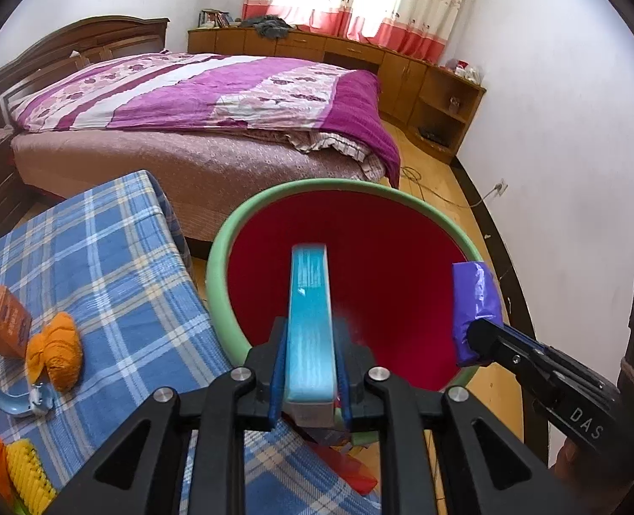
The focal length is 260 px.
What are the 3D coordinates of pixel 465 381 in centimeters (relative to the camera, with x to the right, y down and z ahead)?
(11.0, 9.1, 15.3)

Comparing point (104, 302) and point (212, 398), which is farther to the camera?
point (104, 302)

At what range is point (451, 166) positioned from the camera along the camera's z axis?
1976 mm

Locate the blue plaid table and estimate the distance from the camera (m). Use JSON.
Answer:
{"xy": [119, 266], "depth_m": 0.186}

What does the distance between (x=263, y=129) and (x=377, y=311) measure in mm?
480

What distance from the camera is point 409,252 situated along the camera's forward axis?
302 mm

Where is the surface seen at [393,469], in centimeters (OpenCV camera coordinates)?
(1.8, 4.8, 4.3)

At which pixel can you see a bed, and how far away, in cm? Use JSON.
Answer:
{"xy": [199, 106], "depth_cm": 56.7}

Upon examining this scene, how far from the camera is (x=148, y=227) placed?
22.3 centimetres

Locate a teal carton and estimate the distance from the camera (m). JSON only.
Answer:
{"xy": [309, 317], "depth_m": 0.117}

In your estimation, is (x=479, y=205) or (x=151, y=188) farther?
(x=479, y=205)

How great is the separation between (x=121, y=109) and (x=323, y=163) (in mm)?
733

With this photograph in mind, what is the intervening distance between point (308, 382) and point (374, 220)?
9.56 inches

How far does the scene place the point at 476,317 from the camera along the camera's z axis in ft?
0.455

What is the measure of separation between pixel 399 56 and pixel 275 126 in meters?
2.371

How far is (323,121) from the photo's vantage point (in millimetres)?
536

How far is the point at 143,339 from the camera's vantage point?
0.501 ft

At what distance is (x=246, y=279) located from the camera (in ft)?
0.772

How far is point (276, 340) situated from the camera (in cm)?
10.0

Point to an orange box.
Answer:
[1,317]

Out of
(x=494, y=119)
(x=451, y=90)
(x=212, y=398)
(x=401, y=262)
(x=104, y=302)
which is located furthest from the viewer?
(x=451, y=90)

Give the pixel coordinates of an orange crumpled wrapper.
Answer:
(56, 351)
